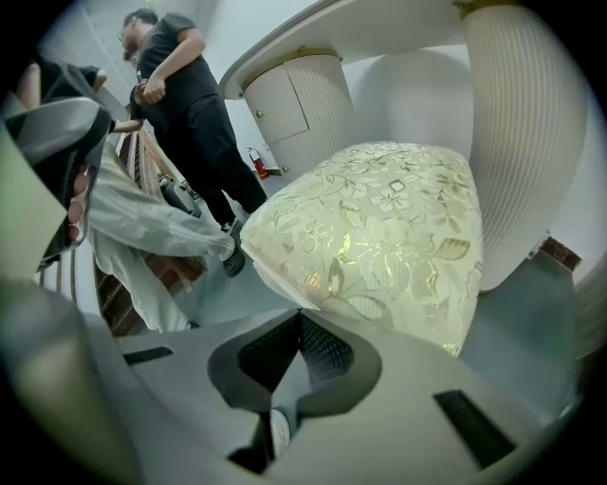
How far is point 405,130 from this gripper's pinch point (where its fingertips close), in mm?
859

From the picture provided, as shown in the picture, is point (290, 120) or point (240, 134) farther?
point (240, 134)

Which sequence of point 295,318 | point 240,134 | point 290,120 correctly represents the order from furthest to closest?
point 240,134 → point 290,120 → point 295,318

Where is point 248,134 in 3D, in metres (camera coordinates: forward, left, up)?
(1.580, 0.739, 1.404)

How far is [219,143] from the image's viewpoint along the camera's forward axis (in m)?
0.53

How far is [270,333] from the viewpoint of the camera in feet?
0.24

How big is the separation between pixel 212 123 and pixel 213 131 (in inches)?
1.40

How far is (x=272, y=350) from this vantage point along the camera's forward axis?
74 millimetres

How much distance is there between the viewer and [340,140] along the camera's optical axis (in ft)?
1.44

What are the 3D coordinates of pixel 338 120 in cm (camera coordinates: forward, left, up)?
(39.4, -11.5, 40.0)

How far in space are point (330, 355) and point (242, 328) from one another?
5.5 cm

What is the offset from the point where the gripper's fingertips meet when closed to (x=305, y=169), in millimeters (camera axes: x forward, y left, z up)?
(400, -14, 319)

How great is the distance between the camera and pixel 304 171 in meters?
0.52

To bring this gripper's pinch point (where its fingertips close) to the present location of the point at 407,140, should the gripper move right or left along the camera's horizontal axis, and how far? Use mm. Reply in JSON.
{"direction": "right", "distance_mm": 516}

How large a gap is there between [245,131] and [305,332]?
2.27 m

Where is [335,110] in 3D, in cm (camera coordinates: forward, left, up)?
(36.9, -10.3, 42.4)

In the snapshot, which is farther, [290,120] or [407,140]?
[407,140]

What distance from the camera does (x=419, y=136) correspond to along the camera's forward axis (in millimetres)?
474

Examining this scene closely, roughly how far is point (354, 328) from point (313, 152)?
0.52 metres

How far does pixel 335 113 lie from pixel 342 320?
55.7 centimetres

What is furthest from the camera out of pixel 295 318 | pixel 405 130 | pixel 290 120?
pixel 405 130

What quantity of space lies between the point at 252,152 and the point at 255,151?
0.04 m

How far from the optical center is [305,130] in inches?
15.85

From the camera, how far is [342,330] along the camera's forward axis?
7.6 centimetres

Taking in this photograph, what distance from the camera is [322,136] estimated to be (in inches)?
16.53
